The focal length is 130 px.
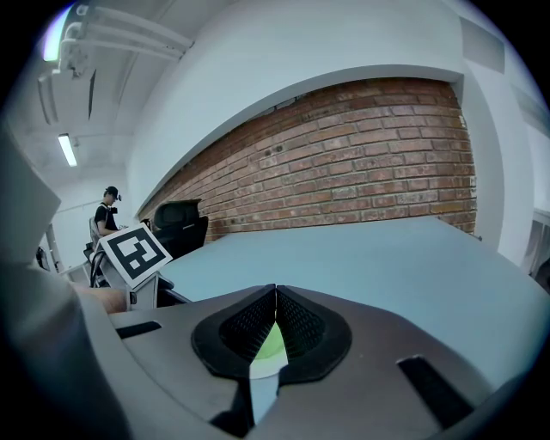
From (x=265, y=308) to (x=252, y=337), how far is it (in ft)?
0.08

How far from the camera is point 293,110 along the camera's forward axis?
1.778 feet

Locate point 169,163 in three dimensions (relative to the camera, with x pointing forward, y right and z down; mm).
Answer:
(929, -965, -513)

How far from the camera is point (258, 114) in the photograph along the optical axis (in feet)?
1.98

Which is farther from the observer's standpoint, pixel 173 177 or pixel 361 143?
pixel 173 177

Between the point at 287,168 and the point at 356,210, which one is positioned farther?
the point at 287,168

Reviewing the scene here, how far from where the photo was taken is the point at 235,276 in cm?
34.7

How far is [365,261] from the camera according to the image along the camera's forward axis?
275mm

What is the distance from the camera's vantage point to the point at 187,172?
102.5 cm

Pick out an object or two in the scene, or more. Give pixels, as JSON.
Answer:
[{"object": "person", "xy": [108, 210]}, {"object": "cabbage", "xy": [271, 346]}]

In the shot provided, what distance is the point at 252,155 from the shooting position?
70.9 centimetres

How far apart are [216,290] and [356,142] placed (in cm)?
75.3

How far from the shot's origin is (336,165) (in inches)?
21.08

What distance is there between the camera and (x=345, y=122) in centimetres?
46.2

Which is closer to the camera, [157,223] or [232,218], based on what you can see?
[157,223]

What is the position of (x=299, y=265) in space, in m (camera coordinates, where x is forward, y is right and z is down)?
(0.340, 0.065, 0.126)

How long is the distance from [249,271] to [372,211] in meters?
0.57

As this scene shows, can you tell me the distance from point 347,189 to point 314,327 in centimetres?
60.2
